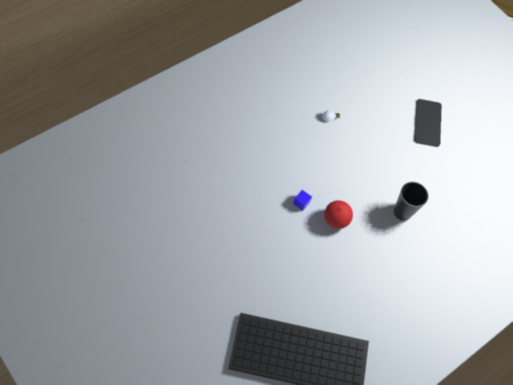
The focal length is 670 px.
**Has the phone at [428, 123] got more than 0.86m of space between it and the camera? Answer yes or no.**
yes

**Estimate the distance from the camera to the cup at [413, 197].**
1.68m

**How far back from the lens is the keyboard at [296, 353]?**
1.50m

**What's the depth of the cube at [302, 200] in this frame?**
1.66m

